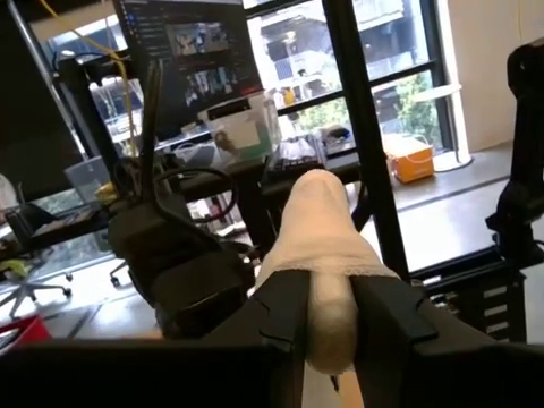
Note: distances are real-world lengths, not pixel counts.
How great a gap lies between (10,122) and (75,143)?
19.99 inches

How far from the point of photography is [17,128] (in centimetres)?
302.5

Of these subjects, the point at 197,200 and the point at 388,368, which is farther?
the point at 197,200

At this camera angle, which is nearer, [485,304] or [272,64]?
[485,304]

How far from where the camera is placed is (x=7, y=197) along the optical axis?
2.940m

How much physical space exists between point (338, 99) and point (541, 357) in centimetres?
340.0

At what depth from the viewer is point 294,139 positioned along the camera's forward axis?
1.273 m

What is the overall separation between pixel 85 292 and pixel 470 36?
3793 millimetres

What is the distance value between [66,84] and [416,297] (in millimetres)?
1122

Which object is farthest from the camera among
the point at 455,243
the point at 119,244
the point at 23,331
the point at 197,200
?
the point at 23,331

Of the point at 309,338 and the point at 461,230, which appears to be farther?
the point at 461,230

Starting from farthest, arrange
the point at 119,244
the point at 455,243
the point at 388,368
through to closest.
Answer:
the point at 455,243, the point at 119,244, the point at 388,368

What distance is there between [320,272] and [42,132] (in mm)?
3564

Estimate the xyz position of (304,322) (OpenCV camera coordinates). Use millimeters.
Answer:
(7, 24, 75)

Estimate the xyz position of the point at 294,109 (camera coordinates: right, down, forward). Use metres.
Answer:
(0.199, -0.843, 3.273)

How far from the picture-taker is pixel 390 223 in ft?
2.086

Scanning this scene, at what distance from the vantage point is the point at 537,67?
558 millimetres

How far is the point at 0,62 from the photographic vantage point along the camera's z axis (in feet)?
9.527

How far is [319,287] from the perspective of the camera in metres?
0.085

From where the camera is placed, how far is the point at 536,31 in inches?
110.30

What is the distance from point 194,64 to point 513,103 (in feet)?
9.888

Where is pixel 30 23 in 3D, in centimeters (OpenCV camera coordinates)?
(-187.9, -140.4, 288.9)

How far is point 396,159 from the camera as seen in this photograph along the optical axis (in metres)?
3.055
